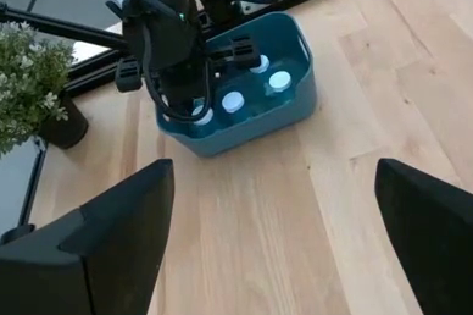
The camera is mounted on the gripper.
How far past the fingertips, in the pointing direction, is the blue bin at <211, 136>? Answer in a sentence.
The approach-axis offset between the TCP and the blue bin at <211, 136> is 13.3 inches.
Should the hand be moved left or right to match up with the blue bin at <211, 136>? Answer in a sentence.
To bring the tool in line with the blue bin at <211, 136>, nudge it left.
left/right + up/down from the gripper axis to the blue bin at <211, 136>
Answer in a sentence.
Aligning the claw with the blue bin at <211, 136> in the gripper's frame takes 1.6 inches left and 5.7 inches down.
